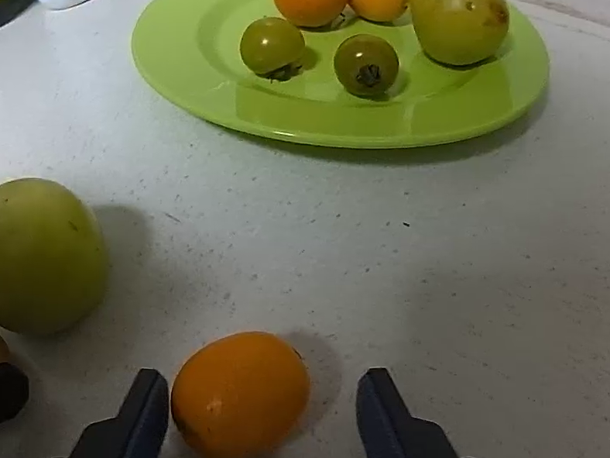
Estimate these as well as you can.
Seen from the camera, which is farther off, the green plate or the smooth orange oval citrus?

green plate

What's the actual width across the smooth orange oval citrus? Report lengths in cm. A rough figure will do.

3

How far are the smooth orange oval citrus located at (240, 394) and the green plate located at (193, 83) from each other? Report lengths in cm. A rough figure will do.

14

